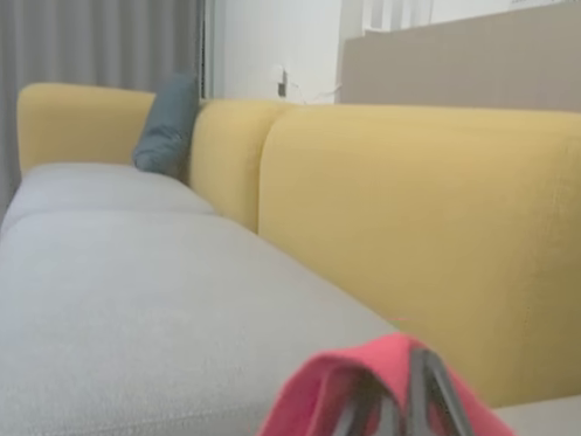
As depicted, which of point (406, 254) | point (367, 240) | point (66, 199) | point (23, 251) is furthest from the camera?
point (66, 199)

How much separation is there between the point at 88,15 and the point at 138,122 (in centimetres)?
115.5

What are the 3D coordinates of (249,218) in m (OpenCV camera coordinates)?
(-0.115, 0.004, 1.770)

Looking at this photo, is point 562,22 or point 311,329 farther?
point 562,22

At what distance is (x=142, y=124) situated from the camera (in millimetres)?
2766

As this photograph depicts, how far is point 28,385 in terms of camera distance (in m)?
0.60

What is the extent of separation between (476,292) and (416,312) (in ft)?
0.48

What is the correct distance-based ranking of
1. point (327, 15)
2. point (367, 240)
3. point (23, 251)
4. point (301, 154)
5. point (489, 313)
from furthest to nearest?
point (327, 15) → point (301, 154) → point (23, 251) → point (367, 240) → point (489, 313)

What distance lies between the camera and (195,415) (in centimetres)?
58.3

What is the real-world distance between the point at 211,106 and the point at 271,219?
0.91 metres

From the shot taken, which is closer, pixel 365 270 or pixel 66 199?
pixel 365 270

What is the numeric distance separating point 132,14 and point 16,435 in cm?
344.3

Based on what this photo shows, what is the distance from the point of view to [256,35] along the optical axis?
2744mm

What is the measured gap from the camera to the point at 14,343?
0.71 meters

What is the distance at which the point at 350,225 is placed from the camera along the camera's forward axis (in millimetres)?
1119

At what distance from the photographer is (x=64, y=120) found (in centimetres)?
274.0

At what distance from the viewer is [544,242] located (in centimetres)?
65.8

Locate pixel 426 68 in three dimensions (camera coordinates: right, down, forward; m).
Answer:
(0.343, -0.376, 1.480)

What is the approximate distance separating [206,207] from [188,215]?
0.29 meters

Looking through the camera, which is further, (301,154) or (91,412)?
(301,154)

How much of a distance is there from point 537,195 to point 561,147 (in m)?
0.07

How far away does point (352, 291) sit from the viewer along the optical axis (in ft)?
3.58

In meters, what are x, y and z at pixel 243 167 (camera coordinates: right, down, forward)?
(-0.130, -0.142, 1.784)
